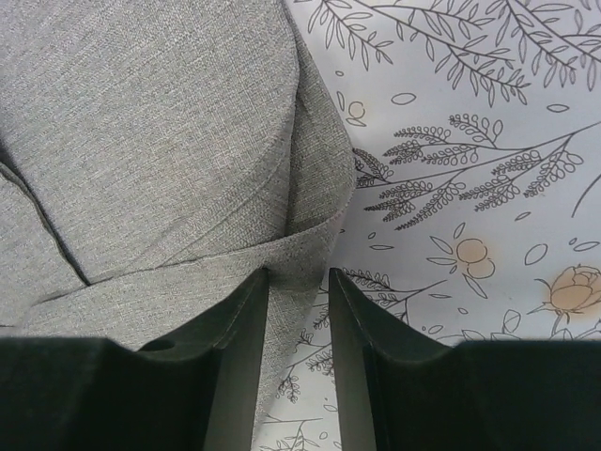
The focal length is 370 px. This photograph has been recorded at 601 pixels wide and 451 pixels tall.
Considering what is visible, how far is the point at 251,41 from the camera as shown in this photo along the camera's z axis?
133mm

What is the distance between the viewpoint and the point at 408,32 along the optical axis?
0.119 metres

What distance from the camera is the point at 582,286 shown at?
131mm

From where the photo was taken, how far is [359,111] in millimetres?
132

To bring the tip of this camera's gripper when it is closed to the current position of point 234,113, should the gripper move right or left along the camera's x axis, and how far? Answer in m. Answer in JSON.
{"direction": "left", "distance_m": 0.025}

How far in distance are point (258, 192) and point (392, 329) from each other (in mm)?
82

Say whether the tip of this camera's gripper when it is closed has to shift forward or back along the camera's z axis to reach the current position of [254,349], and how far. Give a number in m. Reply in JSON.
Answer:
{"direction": "back", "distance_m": 0.046}

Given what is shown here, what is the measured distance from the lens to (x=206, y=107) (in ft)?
0.482

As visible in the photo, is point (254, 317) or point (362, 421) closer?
point (362, 421)

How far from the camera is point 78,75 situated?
159mm

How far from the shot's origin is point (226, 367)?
67 mm

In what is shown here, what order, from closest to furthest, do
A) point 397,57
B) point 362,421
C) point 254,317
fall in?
point 362,421
point 254,317
point 397,57

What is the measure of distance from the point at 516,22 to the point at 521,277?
0.086 meters

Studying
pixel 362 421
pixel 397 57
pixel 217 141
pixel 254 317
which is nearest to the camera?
pixel 362 421

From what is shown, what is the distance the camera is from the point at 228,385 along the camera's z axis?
6.9 cm

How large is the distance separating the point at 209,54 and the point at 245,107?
0.024 meters

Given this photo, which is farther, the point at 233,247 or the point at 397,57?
the point at 233,247

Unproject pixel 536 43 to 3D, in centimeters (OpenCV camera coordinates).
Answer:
(7.2, -5.6, 11.1)

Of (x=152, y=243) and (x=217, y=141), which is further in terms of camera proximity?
(x=152, y=243)

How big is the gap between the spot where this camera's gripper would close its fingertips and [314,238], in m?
0.018

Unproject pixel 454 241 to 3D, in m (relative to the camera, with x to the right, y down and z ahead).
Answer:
(0.058, 0.005, 0.139)

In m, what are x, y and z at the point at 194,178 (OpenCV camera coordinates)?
(-0.046, -0.022, 0.159)

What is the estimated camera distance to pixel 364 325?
0.288ft

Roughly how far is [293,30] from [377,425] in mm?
123

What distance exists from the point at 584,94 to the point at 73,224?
222 millimetres

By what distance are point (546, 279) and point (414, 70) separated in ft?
0.291

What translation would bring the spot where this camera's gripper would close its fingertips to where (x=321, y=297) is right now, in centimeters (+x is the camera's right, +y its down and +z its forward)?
(1.1, 1.1, 1.4)
